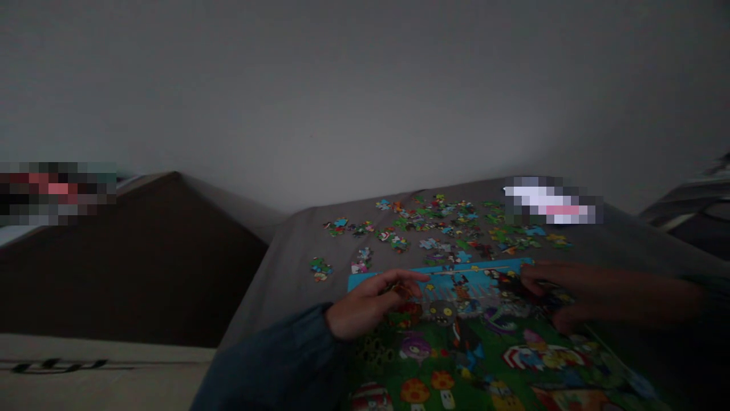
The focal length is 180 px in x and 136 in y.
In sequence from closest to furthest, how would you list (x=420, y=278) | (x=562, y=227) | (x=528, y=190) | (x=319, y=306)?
(x=319, y=306) < (x=420, y=278) < (x=562, y=227) < (x=528, y=190)

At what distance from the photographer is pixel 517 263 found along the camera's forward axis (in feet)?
0.95

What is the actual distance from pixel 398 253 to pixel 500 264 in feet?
0.54

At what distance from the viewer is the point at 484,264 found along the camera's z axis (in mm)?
296

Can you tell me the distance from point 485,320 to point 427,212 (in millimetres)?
263

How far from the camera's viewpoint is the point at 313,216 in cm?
49.5

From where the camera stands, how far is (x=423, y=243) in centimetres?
35.4

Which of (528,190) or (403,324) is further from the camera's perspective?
(528,190)

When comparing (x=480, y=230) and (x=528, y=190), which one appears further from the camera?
(x=528, y=190)

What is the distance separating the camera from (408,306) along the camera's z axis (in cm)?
26.3

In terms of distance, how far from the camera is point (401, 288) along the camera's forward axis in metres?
0.26

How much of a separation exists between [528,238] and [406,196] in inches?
10.30

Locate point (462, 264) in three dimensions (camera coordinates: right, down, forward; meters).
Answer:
(0.152, 0.129, 0.304)

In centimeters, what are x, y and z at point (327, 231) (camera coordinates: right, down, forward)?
(-10.2, 7.9, 43.3)

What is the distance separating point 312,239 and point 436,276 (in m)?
0.28

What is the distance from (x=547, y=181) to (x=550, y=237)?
0.28 metres

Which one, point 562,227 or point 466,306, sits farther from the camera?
point 562,227

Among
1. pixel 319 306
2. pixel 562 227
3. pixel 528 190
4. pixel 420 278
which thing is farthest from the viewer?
pixel 528 190

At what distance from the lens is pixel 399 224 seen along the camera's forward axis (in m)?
0.41

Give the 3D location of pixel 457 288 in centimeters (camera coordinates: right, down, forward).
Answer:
(13.0, 16.2, 27.2)

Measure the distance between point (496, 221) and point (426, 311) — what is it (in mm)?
260

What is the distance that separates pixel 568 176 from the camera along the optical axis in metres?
0.46

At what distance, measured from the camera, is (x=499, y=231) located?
1.128 ft
